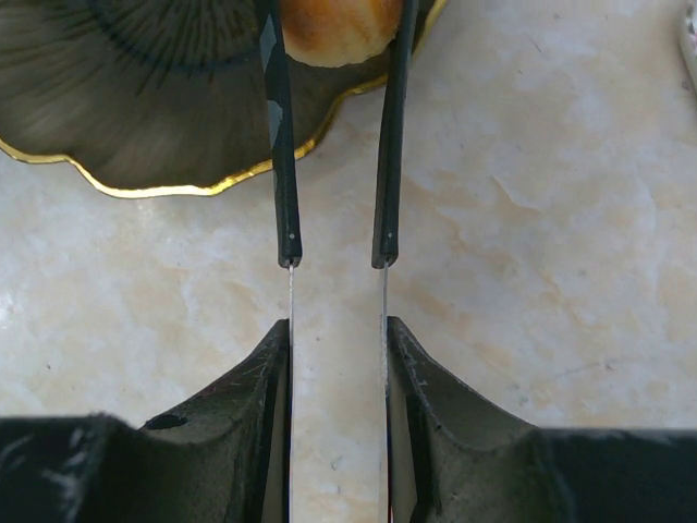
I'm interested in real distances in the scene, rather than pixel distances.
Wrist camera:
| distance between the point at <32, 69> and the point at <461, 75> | 0.196 m |
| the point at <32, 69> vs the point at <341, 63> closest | the point at <341, 63> |
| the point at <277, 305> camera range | 0.218 m |
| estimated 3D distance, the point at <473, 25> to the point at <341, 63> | 0.092 m |
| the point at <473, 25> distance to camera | 0.215 m |
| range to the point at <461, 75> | 0.214 m |
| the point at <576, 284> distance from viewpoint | 0.204 m |
